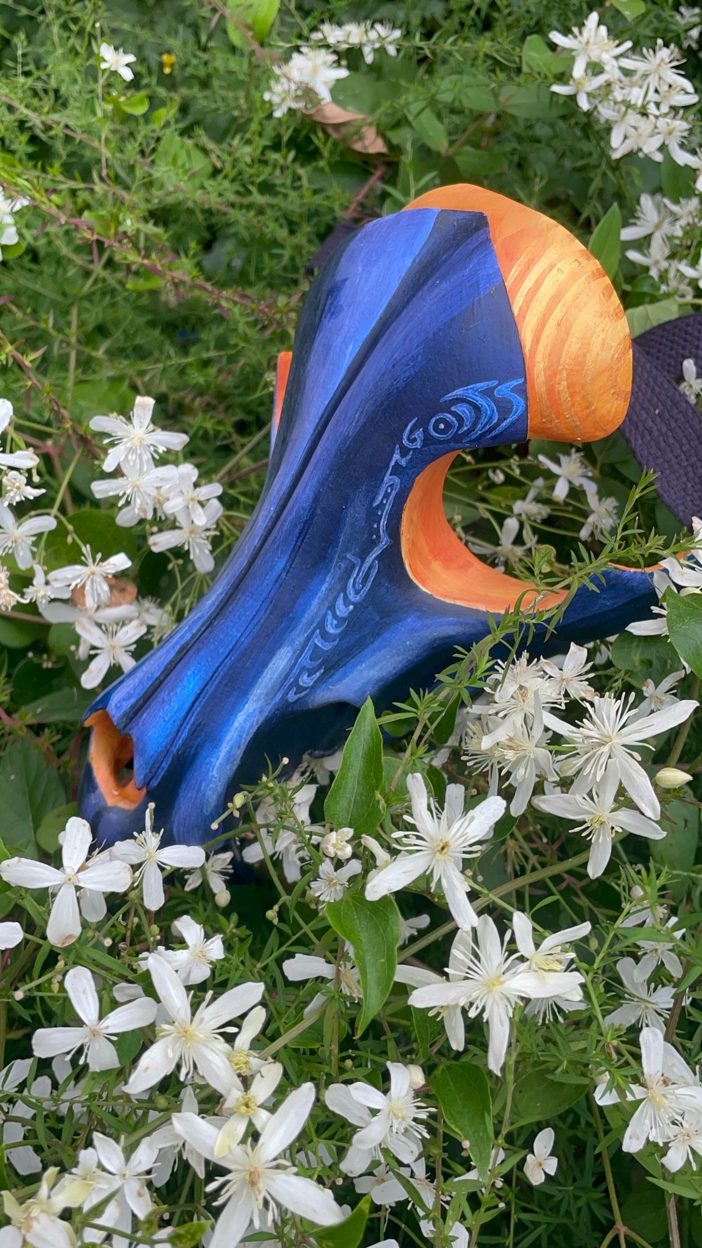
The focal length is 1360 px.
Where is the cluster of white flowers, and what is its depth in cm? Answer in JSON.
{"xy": [158, 484], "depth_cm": 34.6}
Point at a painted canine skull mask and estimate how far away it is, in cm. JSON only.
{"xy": [370, 502], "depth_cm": 29.6}
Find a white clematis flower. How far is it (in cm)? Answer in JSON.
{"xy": [495, 987], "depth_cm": 25.3}
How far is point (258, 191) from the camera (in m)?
0.423
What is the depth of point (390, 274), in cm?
29.3
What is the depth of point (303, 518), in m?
0.298
